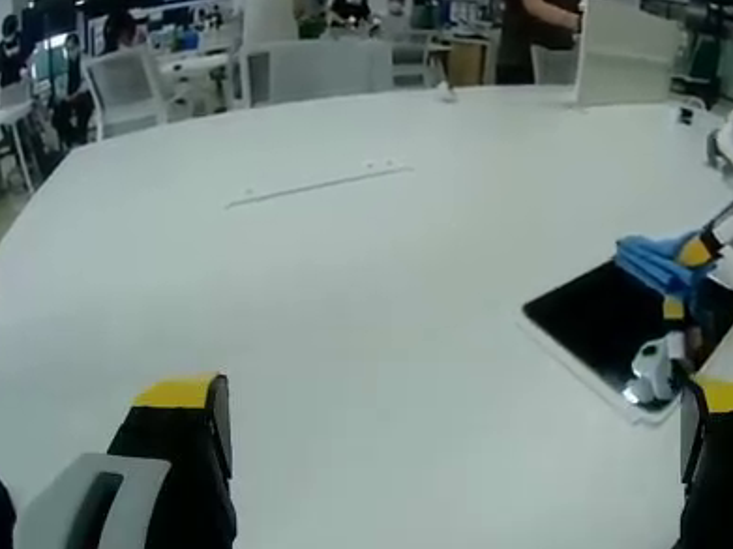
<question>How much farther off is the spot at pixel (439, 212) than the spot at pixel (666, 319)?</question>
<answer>The gap is 21.7 cm.</answer>
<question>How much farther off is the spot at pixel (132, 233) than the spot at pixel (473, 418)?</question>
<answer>The gap is 23.6 cm.</answer>
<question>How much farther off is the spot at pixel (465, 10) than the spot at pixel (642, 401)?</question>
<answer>The gap is 373.5 cm.</answer>
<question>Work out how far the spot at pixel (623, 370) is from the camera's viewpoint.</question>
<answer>Close to 27.5 cm.</answer>
